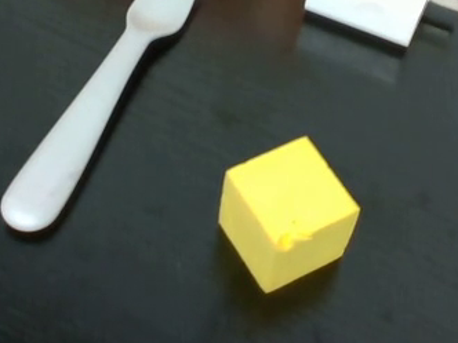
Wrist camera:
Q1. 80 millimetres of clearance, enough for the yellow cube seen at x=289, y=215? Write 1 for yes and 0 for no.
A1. 1

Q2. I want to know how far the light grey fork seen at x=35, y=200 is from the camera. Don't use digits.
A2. three hundred fifteen millimetres

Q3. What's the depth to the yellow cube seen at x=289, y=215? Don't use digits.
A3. two hundred eighty-six millimetres

